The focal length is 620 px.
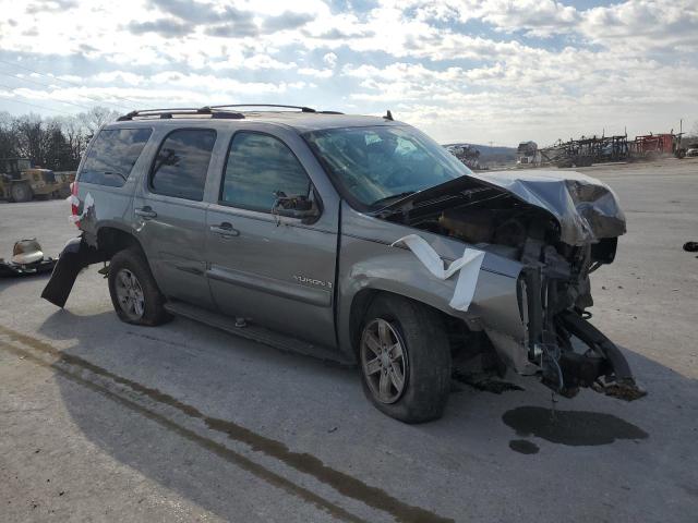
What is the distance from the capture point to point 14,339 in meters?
5.71

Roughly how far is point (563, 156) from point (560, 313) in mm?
54249

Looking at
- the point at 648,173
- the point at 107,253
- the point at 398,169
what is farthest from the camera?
the point at 648,173

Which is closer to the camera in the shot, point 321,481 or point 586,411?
point 321,481

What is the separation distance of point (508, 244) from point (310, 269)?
4.26ft

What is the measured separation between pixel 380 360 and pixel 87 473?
70.1 inches

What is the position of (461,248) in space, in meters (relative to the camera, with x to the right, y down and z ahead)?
(0.63, -0.07, 3.45)

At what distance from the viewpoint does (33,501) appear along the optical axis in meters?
3.09

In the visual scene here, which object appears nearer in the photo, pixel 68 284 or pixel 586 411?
pixel 586 411

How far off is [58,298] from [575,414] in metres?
5.24

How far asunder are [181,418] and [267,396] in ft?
1.99

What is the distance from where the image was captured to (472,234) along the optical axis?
3842 mm

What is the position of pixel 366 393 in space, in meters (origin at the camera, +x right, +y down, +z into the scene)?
(0.12, 0.87, 4.06)

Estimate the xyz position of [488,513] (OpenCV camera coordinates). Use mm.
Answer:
(647, 1174, 2869)

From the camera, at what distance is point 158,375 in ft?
15.4

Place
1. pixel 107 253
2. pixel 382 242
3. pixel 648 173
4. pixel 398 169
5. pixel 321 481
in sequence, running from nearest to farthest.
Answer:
pixel 321 481, pixel 382 242, pixel 398 169, pixel 107 253, pixel 648 173

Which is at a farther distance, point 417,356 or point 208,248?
point 208,248

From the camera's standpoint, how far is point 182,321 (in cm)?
600

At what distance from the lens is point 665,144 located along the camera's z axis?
2024 inches

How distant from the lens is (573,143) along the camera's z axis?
173 feet

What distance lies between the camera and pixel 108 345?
5.41 meters

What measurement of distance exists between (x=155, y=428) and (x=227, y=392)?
635mm

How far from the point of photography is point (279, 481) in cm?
320
